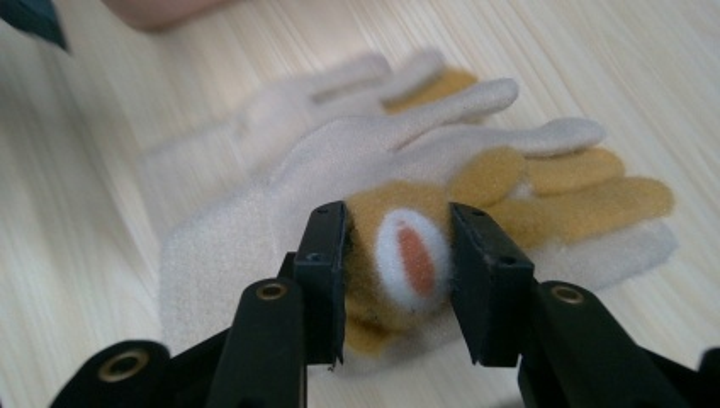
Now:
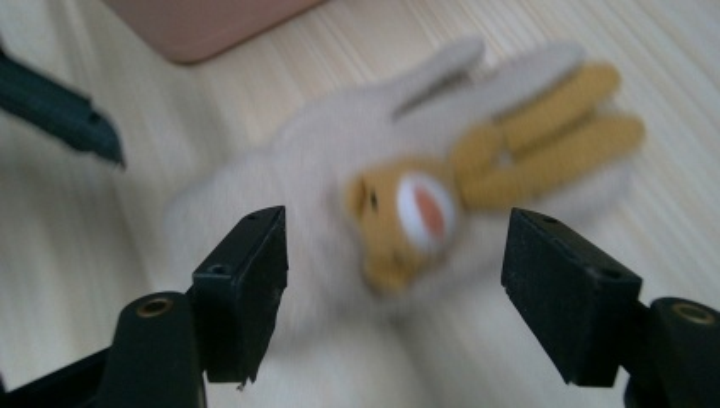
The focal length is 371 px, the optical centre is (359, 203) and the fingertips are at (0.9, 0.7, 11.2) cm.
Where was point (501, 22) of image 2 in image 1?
[416, 18]
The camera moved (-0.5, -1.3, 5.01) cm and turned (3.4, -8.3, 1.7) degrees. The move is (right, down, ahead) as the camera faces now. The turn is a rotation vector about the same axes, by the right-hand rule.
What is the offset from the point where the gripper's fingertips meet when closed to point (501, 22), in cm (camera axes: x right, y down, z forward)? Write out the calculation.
Same point in image 1: (416, 18)
Lens distortion: small
With the camera's turn undone = (416, 18) rotated by (-3.4, 8.3, -1.7) degrees = (465, 37)
Parallax in x = 465 - 501 = -36 px
Pixels from centre = 465 - 359 = 106 px
Depth = (focal length · move right - pixels from centre · move ahead) / parallax = (371 · (-0.5) - 106 · 5.01) / (-36) = (-185.5 - 531.06) / (-36) = -716.56 / (-36) = 19.9 cm
Right of the camera = (x - centre x) · depth / focal length = (501 - 359) · 19.9 / 371 = 7.6 cm
Down from the camera = (y - centre y) · depth / focal length = (22 - 203) · 19.9 / 371 = -9.7 cm
Offset = (right, down, depth) - fingertips = (7.6, -9.7, 19.9) - (0.9, 0.7, 11.2) = (6.7, -10.4, 8.7) cm
If I closed now, would that point be between the fingertips? no
